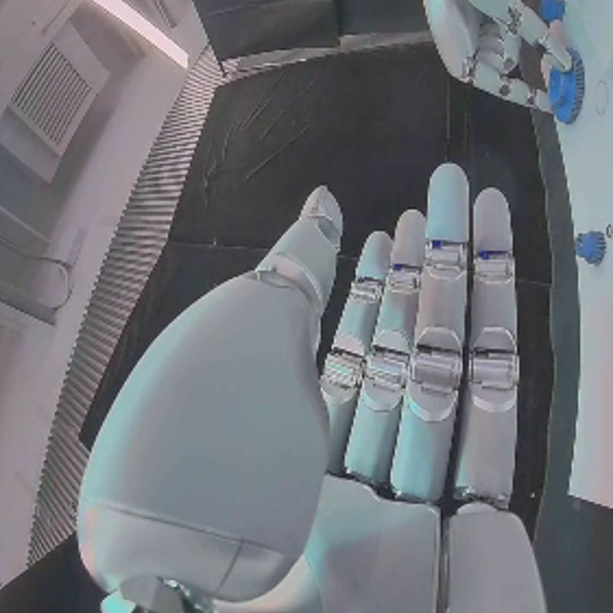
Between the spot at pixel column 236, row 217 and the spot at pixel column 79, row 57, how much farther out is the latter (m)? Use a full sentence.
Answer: Taking the spot at pixel column 236, row 217 as the reference, the spot at pixel column 79, row 57 is farther away by 0.374 m.
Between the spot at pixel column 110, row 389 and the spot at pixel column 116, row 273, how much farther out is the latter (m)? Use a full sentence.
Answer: Taking the spot at pixel column 110, row 389 as the reference, the spot at pixel column 116, row 273 is farther away by 0.240 m.
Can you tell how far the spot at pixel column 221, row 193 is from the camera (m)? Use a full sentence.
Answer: The camera depth at the spot at pixel column 221, row 193 is 1.052 m.
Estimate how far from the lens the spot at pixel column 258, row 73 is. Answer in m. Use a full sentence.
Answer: The distance from the camera to the spot at pixel column 258, row 73 is 1.185 m.
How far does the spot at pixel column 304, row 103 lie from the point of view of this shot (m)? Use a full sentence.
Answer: The distance between the lens and the spot at pixel column 304, row 103 is 1.030 m.
